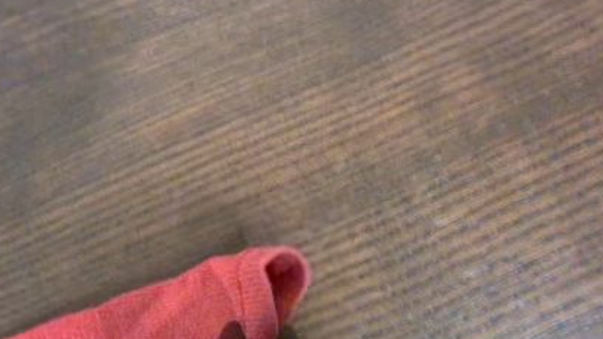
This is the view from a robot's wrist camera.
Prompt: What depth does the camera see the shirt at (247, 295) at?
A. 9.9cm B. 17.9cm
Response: A. 9.9cm

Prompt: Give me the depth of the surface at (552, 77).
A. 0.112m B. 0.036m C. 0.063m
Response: A. 0.112m

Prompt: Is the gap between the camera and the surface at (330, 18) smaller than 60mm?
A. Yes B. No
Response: B. No

